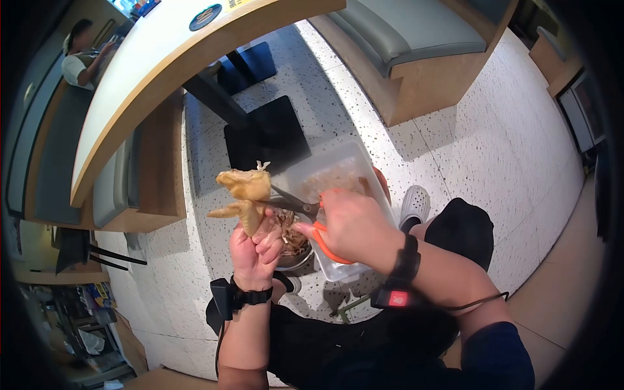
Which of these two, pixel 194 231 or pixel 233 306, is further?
pixel 194 231

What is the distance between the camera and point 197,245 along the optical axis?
0.914 m

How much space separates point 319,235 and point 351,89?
2.694 ft

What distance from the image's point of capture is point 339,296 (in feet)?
2.431

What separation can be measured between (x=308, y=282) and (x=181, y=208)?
769 mm

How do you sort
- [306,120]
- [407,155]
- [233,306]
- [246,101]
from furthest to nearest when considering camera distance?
1. [246,101]
2. [306,120]
3. [407,155]
4. [233,306]

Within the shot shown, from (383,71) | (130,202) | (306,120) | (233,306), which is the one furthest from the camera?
(306,120)

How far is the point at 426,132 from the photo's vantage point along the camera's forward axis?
0.753 metres

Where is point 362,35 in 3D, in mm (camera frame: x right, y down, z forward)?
(157, -437, 416)

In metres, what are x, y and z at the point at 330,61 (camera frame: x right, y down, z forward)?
(0.127, -0.707, 0.912)

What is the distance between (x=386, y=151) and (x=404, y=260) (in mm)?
656

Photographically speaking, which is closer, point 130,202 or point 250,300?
point 250,300

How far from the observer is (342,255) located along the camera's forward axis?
27.2cm

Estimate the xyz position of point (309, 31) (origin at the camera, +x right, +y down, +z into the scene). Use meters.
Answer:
(0.020, -1.023, 0.974)

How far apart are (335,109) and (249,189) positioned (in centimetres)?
74.1

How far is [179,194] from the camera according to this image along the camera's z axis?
0.946 metres

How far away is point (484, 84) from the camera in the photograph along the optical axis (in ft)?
2.146

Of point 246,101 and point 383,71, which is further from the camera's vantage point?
point 246,101

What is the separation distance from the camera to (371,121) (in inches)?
32.50

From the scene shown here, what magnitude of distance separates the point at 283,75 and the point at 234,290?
1.050 m

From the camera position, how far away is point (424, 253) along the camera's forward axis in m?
0.232

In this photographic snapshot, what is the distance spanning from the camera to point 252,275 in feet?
0.967

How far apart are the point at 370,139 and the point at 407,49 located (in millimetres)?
472
